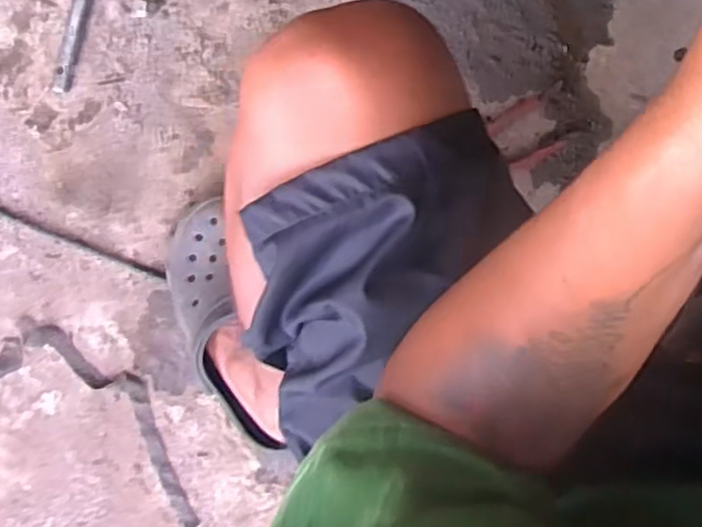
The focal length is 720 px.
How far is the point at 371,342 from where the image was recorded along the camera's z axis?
365 mm

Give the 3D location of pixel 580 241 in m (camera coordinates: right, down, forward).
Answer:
(0.076, -0.007, 0.229)

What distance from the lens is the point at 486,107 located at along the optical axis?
693 mm

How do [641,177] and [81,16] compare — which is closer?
[641,177]

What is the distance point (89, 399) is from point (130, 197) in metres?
0.223

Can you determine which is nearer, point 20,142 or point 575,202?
point 575,202

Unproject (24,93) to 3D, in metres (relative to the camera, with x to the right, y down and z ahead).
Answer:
(-0.336, -0.179, 0.768)

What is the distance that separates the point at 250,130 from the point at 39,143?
0.474 meters

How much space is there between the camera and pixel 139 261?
79.3 cm

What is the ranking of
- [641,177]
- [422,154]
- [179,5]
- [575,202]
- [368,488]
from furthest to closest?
[179,5], [422,154], [368,488], [575,202], [641,177]

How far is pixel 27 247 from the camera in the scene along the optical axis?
2.615ft

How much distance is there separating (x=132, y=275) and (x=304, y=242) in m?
0.484

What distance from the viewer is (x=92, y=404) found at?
820 millimetres

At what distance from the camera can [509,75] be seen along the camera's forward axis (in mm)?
679

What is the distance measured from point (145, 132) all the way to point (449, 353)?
550 millimetres

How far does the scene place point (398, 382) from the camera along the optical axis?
32.4 centimetres

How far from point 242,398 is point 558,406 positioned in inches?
18.42

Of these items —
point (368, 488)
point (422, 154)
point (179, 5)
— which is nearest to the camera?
point (368, 488)

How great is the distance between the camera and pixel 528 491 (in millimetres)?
296

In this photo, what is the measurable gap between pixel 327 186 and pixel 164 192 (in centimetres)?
45.5

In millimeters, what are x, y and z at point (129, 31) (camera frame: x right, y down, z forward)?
(-221, -235, 730)

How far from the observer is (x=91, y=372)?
81.2 cm

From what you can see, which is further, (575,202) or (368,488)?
(368,488)
